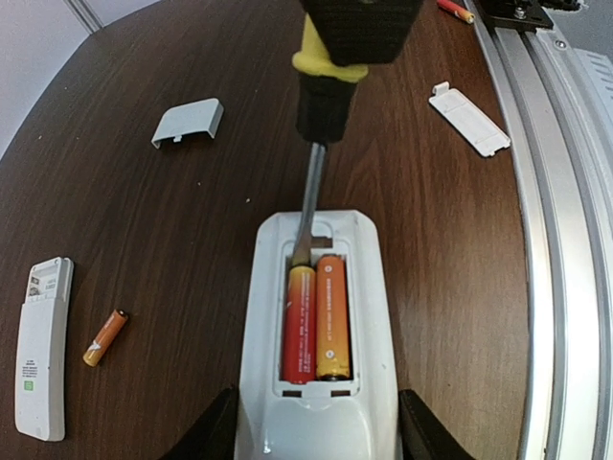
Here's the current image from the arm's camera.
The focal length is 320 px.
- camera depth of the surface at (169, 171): 8.5 inches.
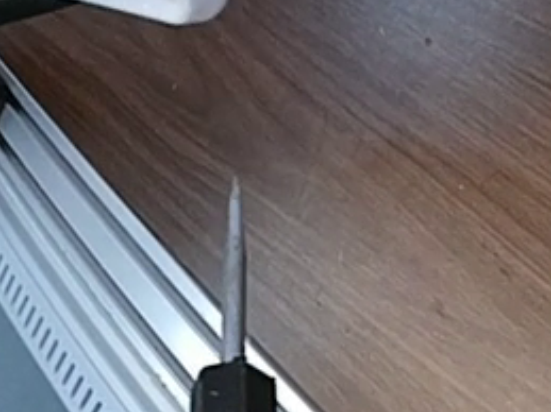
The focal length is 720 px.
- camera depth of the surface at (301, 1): 14.3 inches.
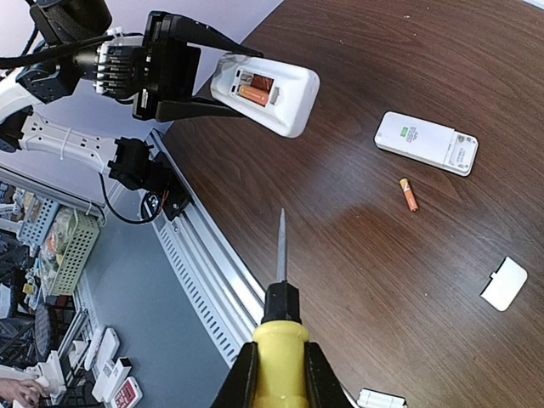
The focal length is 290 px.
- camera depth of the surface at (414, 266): 12.4 inches.
